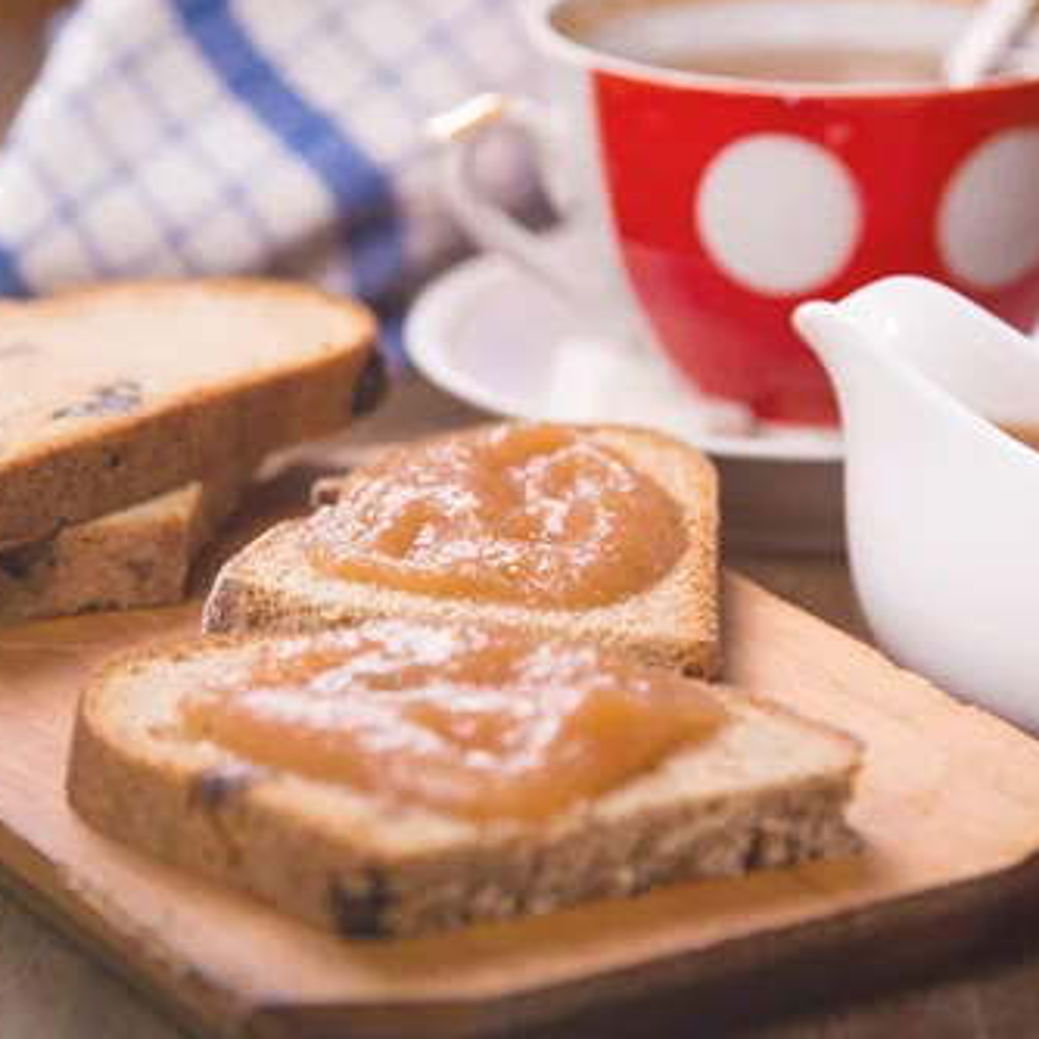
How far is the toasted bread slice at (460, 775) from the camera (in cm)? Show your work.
Edges: (64, 780), (855, 775)
Real span ≈ 9.5 cm
Apparent span = sqrt((855 - 64)^2 + (780 - 775)^2) = 791 px
Focal length ≈ 4180 px
Distance from the camera = focal length * real span / apparent span = 4180 * 9.5 / 791 = 50.2 cm
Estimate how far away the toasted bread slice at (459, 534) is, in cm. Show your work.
Edges: (211, 582), (721, 628)
Real span ≈ 6.7 cm
Apparent span = sqrt((721 - 211)^2 + (628 - 582)^2) = 512 px
Distance from the camera = focal length * real span / apparent span = 4180 * 6.7 / 512 = 54.7 cm
